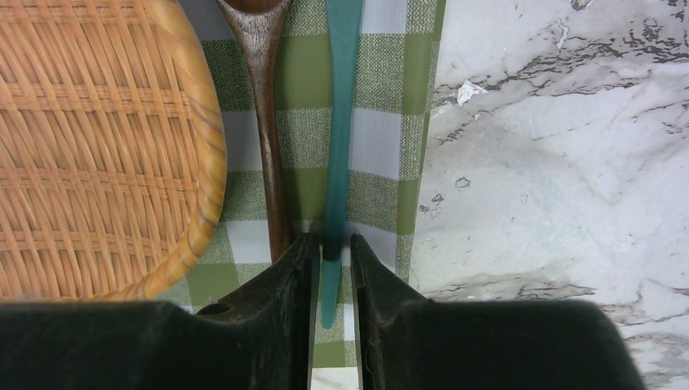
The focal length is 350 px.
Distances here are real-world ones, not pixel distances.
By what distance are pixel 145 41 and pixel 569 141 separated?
15.0 cm

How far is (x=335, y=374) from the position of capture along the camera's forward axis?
0.707 feet

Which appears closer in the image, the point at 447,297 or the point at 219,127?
the point at 219,127

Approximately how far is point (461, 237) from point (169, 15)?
0.14 metres

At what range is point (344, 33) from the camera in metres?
0.11

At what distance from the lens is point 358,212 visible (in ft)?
0.47

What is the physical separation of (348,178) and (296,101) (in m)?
0.03

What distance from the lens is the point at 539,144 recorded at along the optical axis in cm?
13.6

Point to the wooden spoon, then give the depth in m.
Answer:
(262,97), 0.114 m

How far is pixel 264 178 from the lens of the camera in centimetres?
13.0

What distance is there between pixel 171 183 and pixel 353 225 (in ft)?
0.23

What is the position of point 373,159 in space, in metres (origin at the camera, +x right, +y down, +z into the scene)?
(0.010, -0.013, 0.128)

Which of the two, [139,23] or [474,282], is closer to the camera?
[139,23]

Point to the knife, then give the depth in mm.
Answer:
[340,106], 121 mm

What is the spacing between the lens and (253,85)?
0.11m

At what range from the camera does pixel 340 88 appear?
118 millimetres

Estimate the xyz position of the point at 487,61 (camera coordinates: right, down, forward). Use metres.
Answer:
(0.048, -0.047, 0.120)

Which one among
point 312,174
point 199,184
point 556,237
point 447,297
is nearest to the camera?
point 199,184

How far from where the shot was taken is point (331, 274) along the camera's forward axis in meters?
0.16
